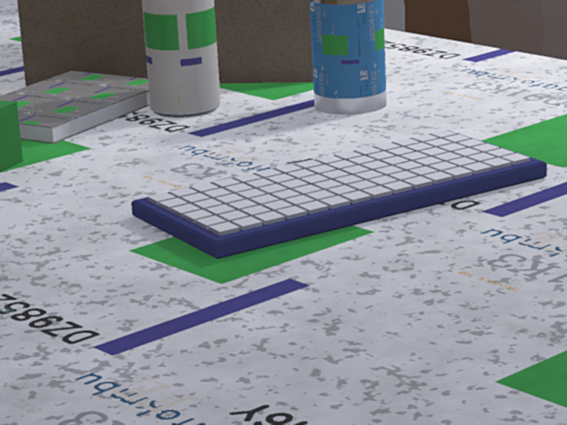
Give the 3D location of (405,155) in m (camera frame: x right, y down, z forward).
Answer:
(0.098, -0.046, 1.421)

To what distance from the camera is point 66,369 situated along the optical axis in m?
1.075

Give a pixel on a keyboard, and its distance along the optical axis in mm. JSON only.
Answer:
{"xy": [334, 192], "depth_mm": 1336}

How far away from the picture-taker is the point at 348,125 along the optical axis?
1.583m

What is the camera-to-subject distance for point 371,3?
1594 millimetres

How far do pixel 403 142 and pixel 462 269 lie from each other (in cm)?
26.6

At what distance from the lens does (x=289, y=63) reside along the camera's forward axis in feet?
5.714

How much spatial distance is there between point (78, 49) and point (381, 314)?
726 millimetres

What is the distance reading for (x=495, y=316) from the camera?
112.2 cm

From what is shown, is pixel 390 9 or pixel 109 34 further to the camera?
pixel 390 9

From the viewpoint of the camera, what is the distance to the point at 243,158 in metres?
1.497

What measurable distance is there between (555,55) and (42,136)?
0.701 m

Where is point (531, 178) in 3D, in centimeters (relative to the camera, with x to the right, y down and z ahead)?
(19.4, -2.7, 139.0)

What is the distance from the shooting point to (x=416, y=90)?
169.0 centimetres

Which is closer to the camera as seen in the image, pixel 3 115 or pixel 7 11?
pixel 3 115

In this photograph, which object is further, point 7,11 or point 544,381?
point 7,11

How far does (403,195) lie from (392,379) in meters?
0.315

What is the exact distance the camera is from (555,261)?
47.79 inches
